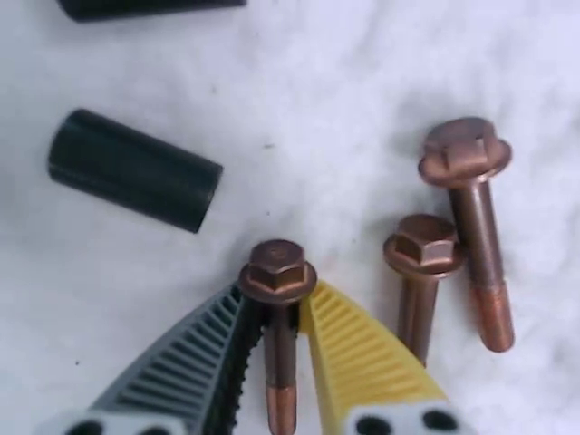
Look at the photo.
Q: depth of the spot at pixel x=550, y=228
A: About 0.127m.
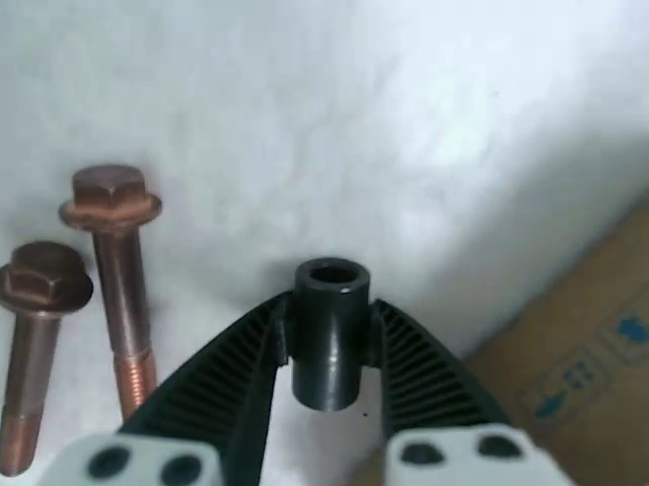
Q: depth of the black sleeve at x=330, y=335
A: About 0.118m.
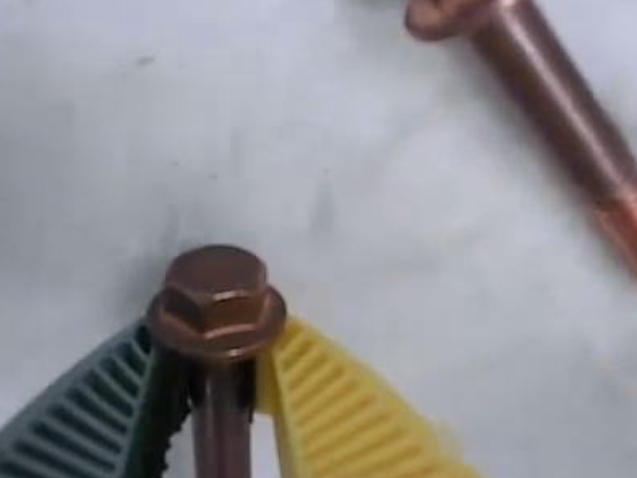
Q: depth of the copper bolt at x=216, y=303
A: About 0.106m.
